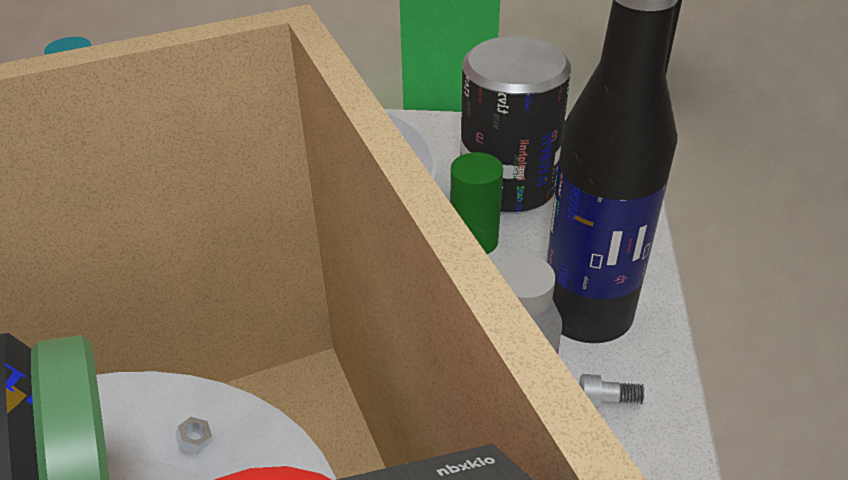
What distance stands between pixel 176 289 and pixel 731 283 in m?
1.358

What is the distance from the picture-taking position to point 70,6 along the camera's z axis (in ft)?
8.213

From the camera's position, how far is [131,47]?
1.079 feet

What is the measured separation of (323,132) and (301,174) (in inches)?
2.52

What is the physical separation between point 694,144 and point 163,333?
5.570 feet

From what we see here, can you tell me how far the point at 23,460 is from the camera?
180 mm

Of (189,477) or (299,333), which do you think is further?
(299,333)

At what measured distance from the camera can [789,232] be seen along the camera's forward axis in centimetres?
166.1

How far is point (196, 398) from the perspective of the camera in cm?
35.3

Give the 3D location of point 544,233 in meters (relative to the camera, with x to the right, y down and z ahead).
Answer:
(0.087, -0.005, 0.570)

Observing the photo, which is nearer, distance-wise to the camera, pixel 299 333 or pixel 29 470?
pixel 29 470

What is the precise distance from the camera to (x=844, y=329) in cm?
146.0

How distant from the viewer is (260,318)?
1.470 feet

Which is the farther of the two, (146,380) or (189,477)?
(146,380)

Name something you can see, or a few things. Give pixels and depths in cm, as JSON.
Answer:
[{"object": "nut", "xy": [193, 427], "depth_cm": 33.9}, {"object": "cylinder", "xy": [478, 195], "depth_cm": 51.6}]

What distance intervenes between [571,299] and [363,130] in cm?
23.5

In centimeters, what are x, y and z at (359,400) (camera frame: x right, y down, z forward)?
(-3.6, 9.1, 44.7)

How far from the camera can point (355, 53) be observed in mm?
2254
